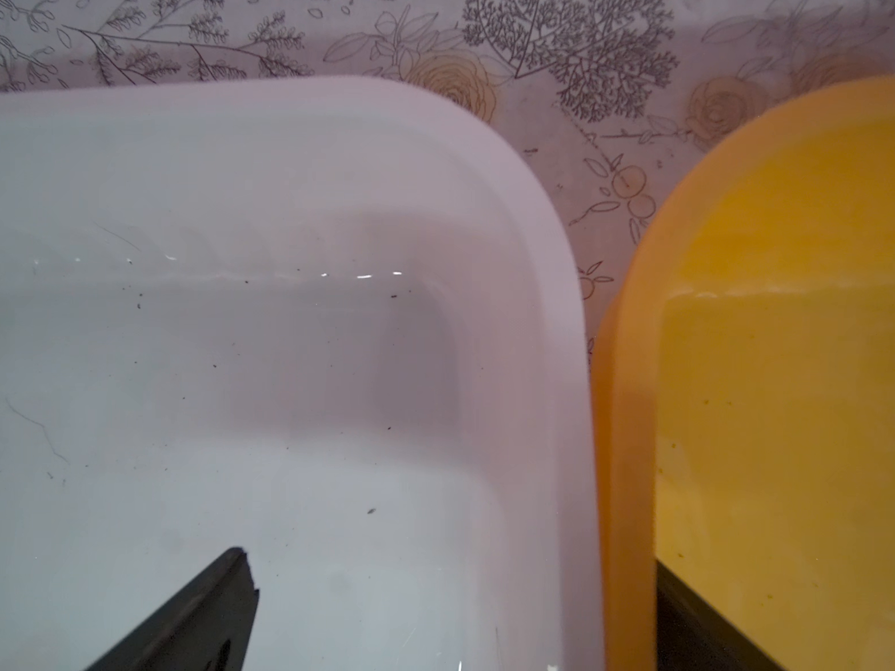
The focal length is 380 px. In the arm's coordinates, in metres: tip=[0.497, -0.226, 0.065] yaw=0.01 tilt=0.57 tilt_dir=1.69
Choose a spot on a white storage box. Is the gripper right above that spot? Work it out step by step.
White storage box: at (553, 296)
Going straight down, the gripper lands at: (448, 504)
Offset right in the picture ≈ 0.025 m
Offset up in the picture ≈ 0.056 m
Picture right, in the arm's axes = (cos(yaw), sin(yaw)) = (cos(0.01), sin(0.01)) = (1.000, 0.010)
Picture up, in the arm's axes = (-sin(yaw), cos(yaw)) = (-0.010, 1.000)
Move = offset right × picture right + offset up × picture up = 0.025 × (1.000, 0.010) + 0.056 × (-0.010, 1.000) = (0.024, 0.056) m
Goal = tip + move = (0.497, -0.226) + (0.024, 0.056) = (0.521, -0.170) m
Length of the move = √(0.024² + 0.056²) = 0.061 m
Lined up (within 0.02 m)? 0.061 ≥ 0.02, so no
